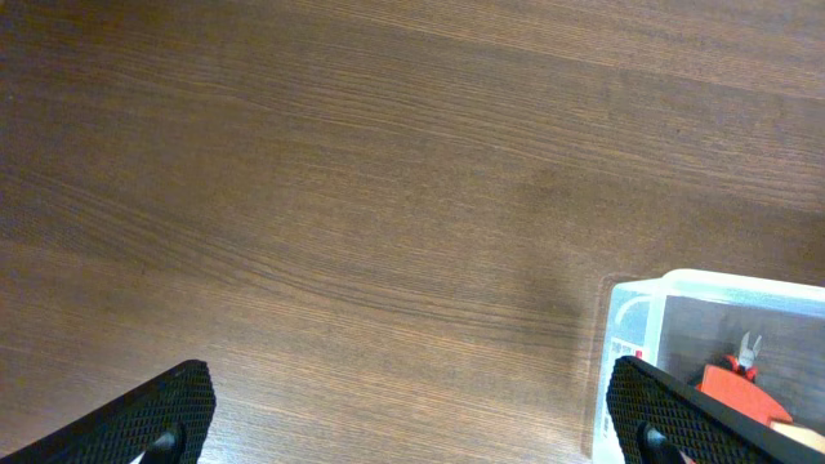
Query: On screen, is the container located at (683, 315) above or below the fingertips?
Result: Above
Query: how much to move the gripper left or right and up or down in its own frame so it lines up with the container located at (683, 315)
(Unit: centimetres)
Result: 24.1 centimeters to the right, 15.7 centimeters down
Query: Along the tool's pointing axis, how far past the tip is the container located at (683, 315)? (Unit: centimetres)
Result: Approx. 23.1 centimeters
